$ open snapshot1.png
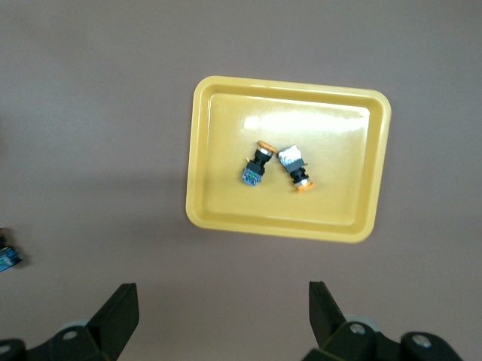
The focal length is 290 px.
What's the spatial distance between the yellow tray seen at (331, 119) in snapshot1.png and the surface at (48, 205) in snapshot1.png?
Roughly 55.5 cm in a straight line.
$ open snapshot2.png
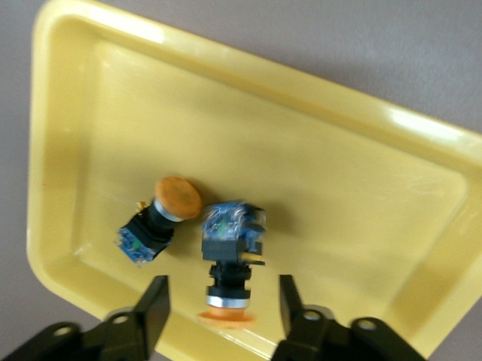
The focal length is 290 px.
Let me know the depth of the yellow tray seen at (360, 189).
Somewhere near 19.9 cm.
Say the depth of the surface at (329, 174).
The camera is 20.2 cm from the surface at (329, 174).
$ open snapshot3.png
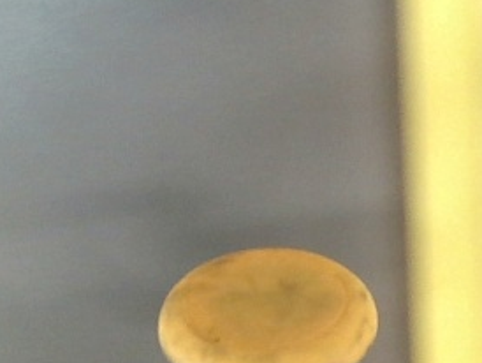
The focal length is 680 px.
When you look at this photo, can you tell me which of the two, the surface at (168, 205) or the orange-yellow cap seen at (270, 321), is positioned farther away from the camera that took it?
I think the surface at (168, 205).
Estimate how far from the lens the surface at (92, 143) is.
Depth: 30.0 cm.
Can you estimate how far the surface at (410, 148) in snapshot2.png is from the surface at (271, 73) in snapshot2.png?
Straight line: 9.4 cm.
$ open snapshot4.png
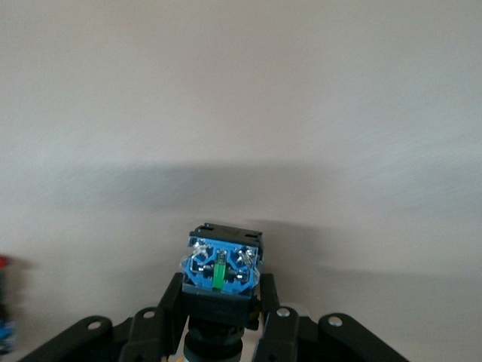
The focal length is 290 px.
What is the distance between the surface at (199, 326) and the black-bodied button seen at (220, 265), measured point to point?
About 3.3 cm apart.
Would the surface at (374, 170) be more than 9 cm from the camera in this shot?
Yes
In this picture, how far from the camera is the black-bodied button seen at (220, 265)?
About 13.5 cm.
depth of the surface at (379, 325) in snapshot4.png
Maybe 17.6 cm.
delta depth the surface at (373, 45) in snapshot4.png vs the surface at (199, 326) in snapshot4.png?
Estimated 3.2 cm.
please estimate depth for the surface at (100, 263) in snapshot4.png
About 21.1 cm from the camera.
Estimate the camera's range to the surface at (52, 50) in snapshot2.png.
I'd say 20.7 cm.
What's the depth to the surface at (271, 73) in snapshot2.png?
Around 17.3 cm.
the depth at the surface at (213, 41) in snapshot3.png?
Its depth is about 27.1 cm.
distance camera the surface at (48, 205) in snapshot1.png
55.6 cm, roughly.
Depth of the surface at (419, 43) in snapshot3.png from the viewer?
It's 22.6 cm away.
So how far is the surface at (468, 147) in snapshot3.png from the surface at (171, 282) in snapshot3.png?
It's about 14.6 cm.
